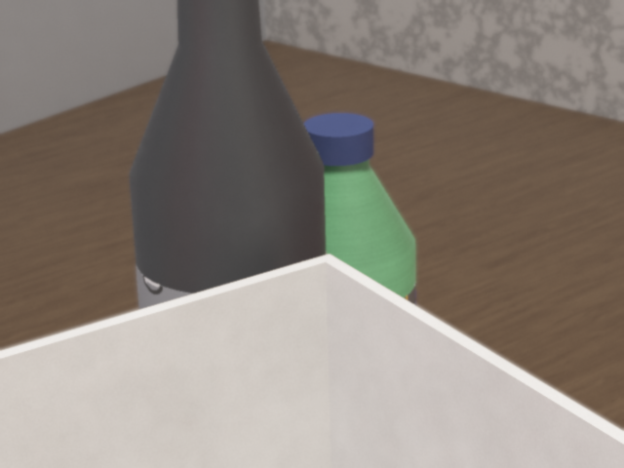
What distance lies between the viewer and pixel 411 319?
54.0 cm

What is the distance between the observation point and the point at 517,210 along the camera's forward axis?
3285mm

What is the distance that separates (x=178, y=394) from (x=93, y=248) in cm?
263.1

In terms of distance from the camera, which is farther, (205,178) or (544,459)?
(205,178)

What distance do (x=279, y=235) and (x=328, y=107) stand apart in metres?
3.316

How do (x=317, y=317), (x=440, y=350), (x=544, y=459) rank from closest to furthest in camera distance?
1. (x=544, y=459)
2. (x=440, y=350)
3. (x=317, y=317)

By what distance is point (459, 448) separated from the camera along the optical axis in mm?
535

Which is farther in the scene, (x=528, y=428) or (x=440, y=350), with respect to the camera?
(x=440, y=350)

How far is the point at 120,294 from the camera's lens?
2967mm

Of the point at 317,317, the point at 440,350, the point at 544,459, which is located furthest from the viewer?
the point at 317,317

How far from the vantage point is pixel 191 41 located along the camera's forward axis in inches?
23.22

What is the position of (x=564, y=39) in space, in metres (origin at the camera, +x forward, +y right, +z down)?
(3.791, 0.597, -0.461)

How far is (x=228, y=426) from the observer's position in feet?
1.906

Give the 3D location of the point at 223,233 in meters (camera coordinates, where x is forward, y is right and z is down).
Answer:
(0.593, -0.033, 0.000)

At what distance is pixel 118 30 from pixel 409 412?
3533 millimetres

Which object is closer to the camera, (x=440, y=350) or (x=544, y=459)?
(x=544, y=459)

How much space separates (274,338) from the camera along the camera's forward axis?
1.900ft

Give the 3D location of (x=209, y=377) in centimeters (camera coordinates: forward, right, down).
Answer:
(56.9, -3.7, 5.1)

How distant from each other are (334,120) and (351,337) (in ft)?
0.452

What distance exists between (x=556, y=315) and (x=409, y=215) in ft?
1.715

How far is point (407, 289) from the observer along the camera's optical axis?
69.3 cm

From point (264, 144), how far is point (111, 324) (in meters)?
0.097

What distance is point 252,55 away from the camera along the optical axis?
59.3 cm
